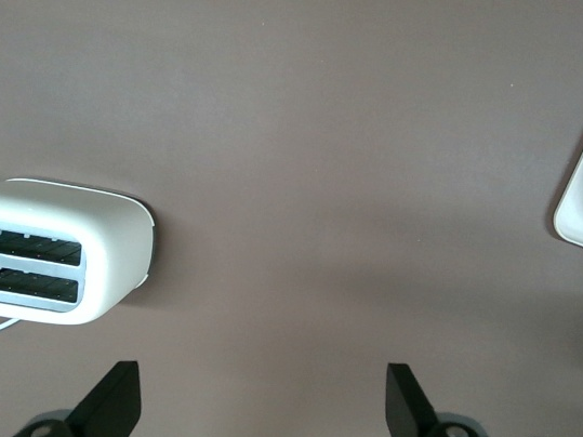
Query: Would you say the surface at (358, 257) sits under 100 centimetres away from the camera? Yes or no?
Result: Yes
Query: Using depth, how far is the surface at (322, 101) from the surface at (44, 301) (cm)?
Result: 41.7
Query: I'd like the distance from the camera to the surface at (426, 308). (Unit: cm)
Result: 61.6
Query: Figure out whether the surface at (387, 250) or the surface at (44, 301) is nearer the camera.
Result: surface at (44, 301)
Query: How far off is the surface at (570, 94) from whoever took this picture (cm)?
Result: 57.9
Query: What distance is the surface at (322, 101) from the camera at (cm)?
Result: 57.3
